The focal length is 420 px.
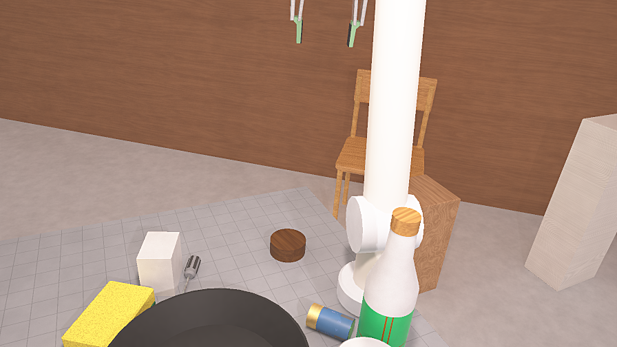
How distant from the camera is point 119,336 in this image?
0.50 meters

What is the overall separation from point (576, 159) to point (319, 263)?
1.68m

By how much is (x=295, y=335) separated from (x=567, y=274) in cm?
198.3

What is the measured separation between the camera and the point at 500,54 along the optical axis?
2.34m

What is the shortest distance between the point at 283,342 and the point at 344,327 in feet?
0.27

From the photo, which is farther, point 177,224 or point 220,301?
point 177,224

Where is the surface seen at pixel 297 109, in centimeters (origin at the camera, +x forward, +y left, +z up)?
(278.7, 7.5, 42.1)

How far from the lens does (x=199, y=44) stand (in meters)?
2.75

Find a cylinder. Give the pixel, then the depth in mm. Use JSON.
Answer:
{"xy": [287, 245], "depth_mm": 707}

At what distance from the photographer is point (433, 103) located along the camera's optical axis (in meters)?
2.55

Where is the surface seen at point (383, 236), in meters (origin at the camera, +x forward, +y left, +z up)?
(0.548, -0.097, -0.082)

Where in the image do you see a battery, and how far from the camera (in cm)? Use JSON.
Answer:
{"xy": [330, 322], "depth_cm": 56.4}

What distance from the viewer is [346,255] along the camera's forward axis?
0.73m

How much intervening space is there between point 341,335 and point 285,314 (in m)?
0.08

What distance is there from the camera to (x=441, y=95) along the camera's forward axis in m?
2.52

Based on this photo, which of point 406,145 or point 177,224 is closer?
point 406,145

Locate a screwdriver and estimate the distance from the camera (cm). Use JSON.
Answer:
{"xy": [191, 269], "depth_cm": 65.2}

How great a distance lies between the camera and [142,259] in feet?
1.93

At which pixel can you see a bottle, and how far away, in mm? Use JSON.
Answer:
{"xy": [392, 284], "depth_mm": 452}

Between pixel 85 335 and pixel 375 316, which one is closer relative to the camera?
pixel 375 316

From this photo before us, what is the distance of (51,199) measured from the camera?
8.156 ft
